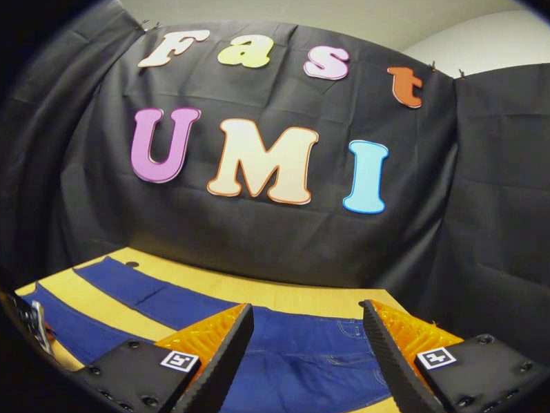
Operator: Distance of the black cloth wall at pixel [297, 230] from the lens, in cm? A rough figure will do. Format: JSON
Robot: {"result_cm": 75}
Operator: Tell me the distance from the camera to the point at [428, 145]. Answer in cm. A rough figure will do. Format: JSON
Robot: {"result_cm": 76}
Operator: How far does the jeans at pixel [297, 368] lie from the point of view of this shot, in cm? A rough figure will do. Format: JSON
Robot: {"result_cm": 31}
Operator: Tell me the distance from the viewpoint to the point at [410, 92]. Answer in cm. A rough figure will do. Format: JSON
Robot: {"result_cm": 77}
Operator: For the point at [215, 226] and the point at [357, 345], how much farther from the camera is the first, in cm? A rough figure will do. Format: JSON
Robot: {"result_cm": 37}
